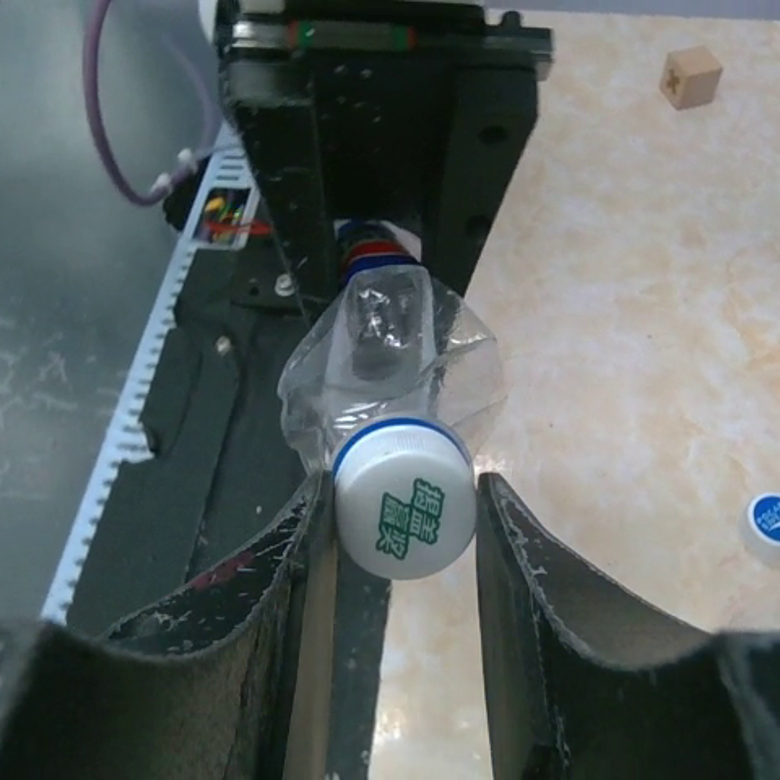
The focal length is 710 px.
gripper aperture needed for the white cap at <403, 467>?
27 millimeters.
